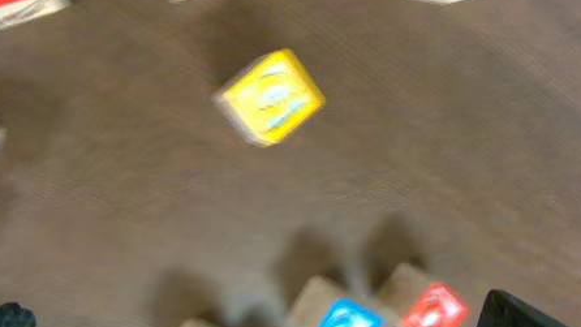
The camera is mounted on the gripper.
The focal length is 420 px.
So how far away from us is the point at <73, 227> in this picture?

191 mm.

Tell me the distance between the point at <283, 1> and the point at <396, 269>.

162 mm.

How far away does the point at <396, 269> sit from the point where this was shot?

254 mm.

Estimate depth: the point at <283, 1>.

212 mm.

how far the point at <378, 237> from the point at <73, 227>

165 mm.

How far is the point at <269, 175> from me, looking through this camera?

221 mm.

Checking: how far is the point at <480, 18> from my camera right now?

253 mm.

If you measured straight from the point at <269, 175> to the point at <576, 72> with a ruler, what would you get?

206 mm.

